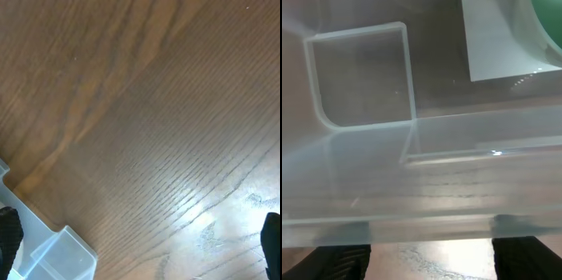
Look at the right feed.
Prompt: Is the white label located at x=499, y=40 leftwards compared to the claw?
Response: No.

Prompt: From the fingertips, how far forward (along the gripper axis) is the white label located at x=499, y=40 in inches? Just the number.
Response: 4.6

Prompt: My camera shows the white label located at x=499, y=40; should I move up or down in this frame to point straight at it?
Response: up

